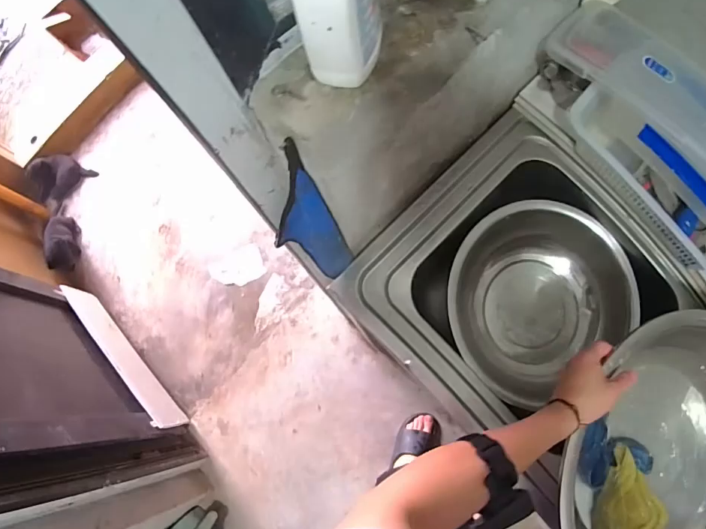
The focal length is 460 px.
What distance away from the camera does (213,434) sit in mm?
1380

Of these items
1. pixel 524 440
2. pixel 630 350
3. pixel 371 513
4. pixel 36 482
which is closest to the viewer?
pixel 371 513

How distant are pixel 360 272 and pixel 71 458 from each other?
0.69 meters

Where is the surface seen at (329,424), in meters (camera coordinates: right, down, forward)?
(-0.068, 0.494, 1.372)

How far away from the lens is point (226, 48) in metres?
0.34

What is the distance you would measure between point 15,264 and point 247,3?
1.43 metres

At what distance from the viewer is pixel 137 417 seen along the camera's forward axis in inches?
47.21

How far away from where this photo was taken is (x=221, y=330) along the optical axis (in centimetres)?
150.4

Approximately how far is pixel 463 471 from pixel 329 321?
3.614 ft

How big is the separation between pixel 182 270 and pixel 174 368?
35.7 cm

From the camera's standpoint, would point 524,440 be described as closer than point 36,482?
Yes

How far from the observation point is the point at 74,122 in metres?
1.80

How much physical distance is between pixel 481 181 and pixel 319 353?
34.02 inches

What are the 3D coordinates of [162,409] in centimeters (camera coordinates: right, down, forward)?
(-56.6, 42.7, 125.2)

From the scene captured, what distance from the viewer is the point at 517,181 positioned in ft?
5.44

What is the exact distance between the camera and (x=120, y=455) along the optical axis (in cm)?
94.2

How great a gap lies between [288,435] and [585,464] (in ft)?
3.33

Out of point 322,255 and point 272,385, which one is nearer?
point 322,255

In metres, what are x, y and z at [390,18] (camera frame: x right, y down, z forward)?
(0.043, -0.245, 0.412)

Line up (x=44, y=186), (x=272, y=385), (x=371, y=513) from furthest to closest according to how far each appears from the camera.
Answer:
(x=44, y=186) → (x=272, y=385) → (x=371, y=513)

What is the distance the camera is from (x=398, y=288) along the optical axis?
0.69m

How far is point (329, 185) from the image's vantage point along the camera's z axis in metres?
0.48

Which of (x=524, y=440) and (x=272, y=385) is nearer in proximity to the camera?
(x=524, y=440)
